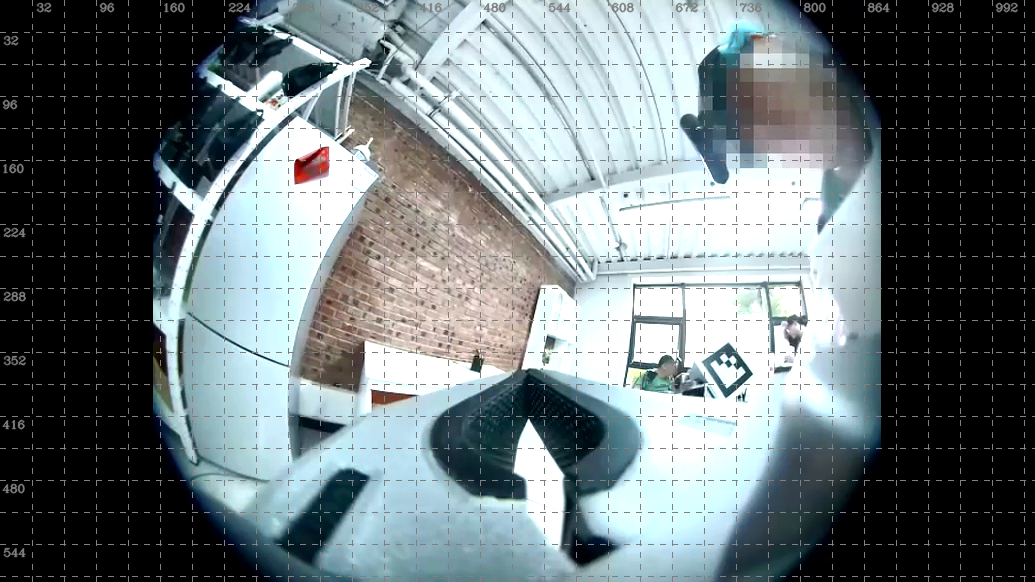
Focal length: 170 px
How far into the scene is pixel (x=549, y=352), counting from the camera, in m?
Around 2.42 m
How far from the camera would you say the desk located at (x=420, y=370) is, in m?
Around 0.89 m
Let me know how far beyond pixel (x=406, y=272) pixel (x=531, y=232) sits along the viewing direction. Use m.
Around 1.21 m
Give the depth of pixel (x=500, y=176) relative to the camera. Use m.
Around 1.54 m
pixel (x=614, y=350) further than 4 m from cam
No
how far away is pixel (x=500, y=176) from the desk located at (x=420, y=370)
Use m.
Around 1.78 m
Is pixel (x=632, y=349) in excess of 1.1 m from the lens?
Yes
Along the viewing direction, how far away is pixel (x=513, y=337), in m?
Around 2.07 m
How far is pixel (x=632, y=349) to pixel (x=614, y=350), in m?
Around 0.49 m
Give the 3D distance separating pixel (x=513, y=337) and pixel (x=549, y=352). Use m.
Around 0.71 m
